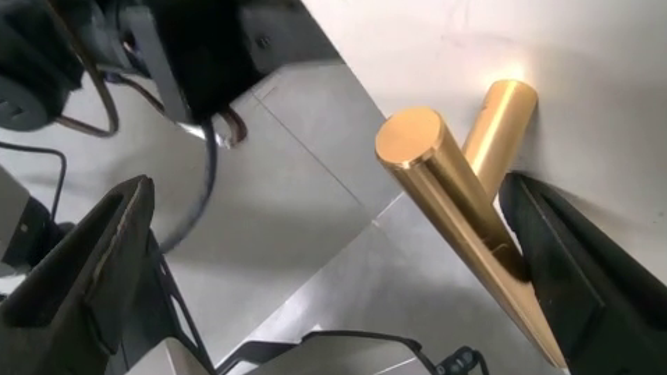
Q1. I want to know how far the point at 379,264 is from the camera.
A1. Maybe 93.3 centimetres.

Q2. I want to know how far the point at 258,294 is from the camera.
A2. Maybe 102.1 centimetres.

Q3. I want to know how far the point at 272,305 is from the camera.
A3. Maybe 106.9 centimetres.

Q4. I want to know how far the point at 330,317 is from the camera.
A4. Maybe 96.2 centimetres.

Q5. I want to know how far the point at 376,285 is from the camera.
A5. Maybe 91.6 centimetres.

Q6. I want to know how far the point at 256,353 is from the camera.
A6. Maybe 77.7 centimetres.

